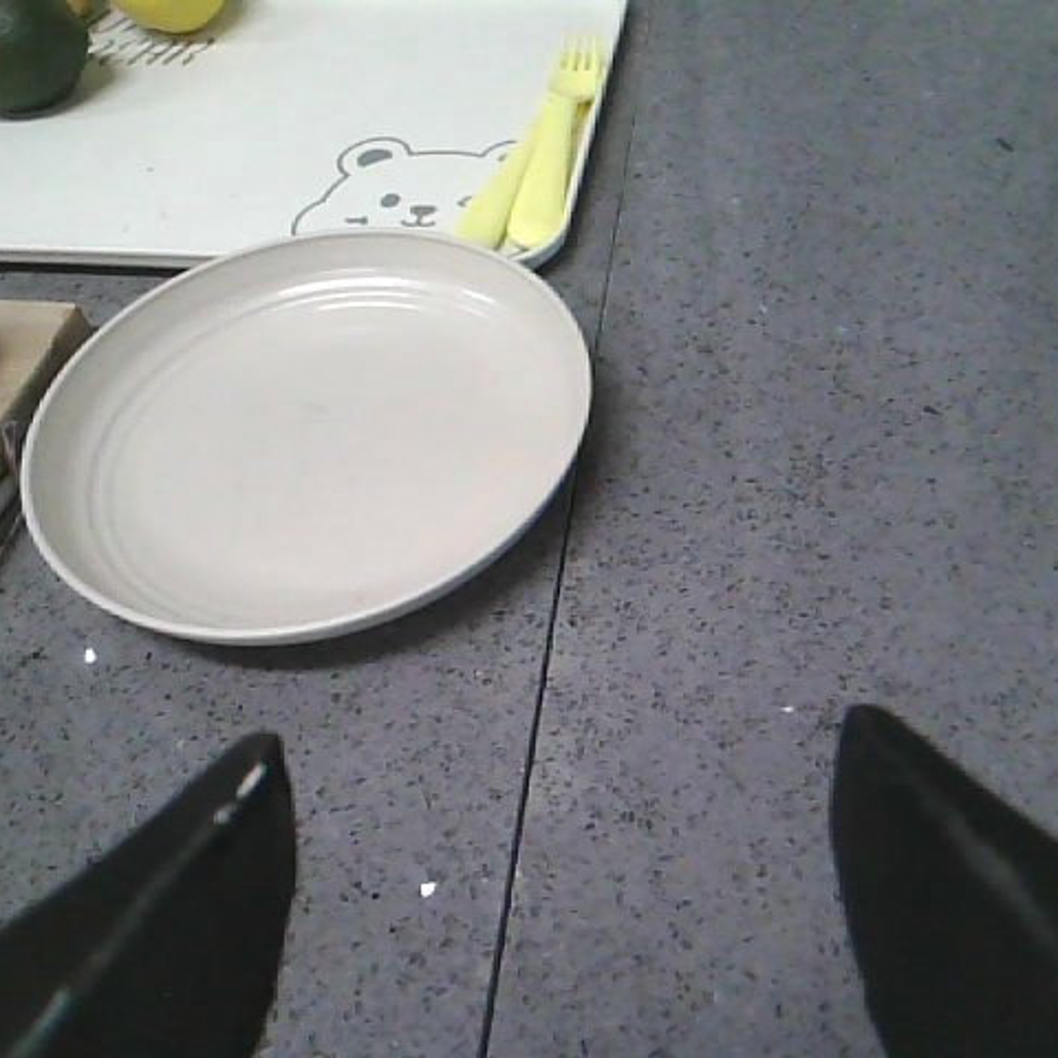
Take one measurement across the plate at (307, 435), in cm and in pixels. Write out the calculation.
Actual size ≈ 19.2 cm
Opposite edges: (28, 516), (586, 361)
Apparent size = √((586 - 28)² + (516 - 361)²) = 579 px
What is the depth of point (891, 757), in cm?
10.0
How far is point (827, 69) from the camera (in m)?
0.544
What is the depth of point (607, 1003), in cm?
26.7
